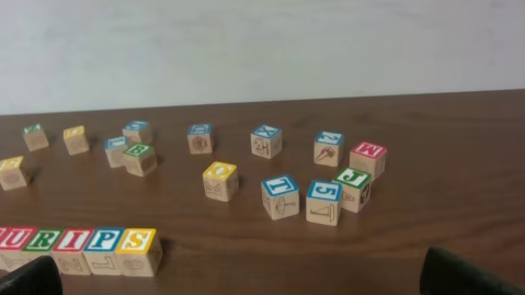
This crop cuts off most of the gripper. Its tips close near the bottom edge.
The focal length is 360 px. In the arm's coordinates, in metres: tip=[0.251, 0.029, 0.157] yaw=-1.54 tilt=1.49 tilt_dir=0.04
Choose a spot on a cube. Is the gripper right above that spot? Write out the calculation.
Cube: pixel (278, 192)
Where the gripper would land: below the image
Error right in the image ≈ 0.027 m
Error up in the image ≈ 0.224 m
Image right, in the arm's axes = (cos(yaw), sin(yaw)) = (cos(-1.54), sin(-1.54)) = (0.031, -1.000)
Image up, in the arm's axes = (-sin(yaw), cos(yaw)) = (1.000, 0.031)
Move = error right · image right + error up · image up = 0.027 · (0.031, -1.000) + 0.224 · (1.000, 0.031) = (0.225, -0.020) m
Goal = tip + move = (0.251, 0.029) + (0.225, -0.020) = (0.476, 0.009) m
Distance to move = √(0.225² + (-0.020)²) = 0.226 m
Lined up (within 0.02 m)? 0.226 ≥ 0.02, so no
